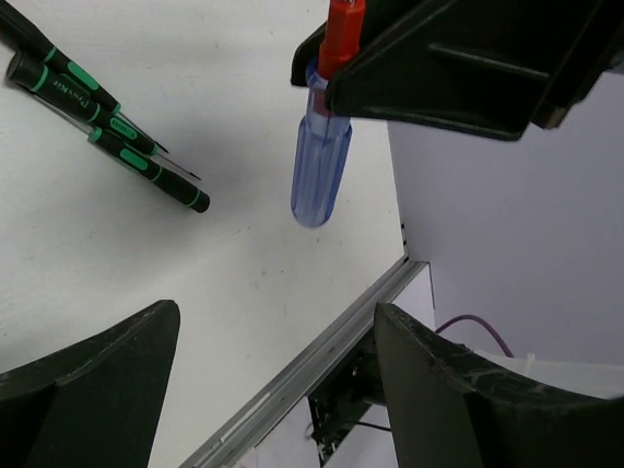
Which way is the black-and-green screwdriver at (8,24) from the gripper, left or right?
It's left for the black-and-green screwdriver at (8,24).

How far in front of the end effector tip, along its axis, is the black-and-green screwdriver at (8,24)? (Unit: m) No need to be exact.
About 0.16 metres along the axis.

